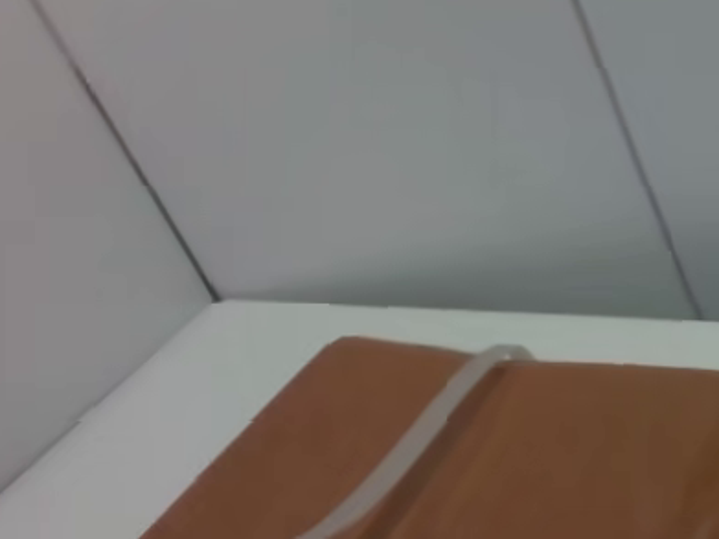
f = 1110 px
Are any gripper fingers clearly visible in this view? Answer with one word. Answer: No
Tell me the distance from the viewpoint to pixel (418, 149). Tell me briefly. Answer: Roughly 71.8 centimeters.
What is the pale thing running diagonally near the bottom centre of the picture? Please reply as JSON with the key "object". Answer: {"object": "a pale strap or band"}
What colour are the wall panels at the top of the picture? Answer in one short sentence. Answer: The wall panels are grey.
